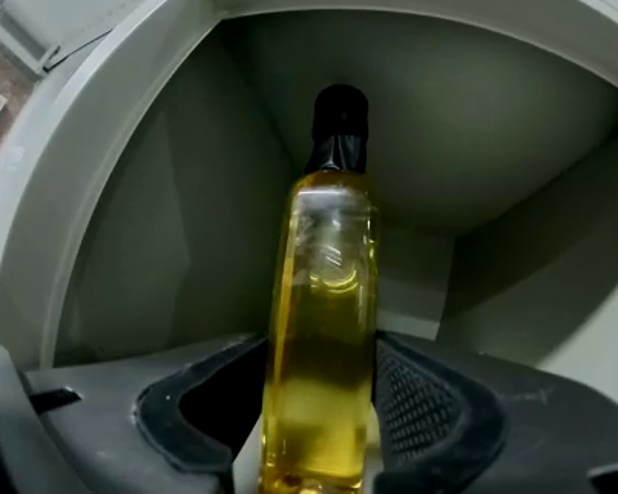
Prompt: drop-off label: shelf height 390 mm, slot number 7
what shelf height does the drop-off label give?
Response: the label gives a shelf height of 390 mm.

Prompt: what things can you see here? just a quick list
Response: a bottle, gripper fingers, a pale bin-like container

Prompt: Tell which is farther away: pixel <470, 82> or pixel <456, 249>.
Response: pixel <456, 249>

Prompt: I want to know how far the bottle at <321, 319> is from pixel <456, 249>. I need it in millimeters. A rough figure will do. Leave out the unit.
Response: 391

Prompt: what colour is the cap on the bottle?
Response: the cap is black.

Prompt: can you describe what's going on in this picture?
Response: a clear bottle of yellow liquid sits between the two dark fingers of a gripper. behind it is the inside of a pale grey-green container with a curved rim, and the lighting is fairly dim.

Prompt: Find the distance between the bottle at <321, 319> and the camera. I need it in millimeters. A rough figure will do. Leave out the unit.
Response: 88

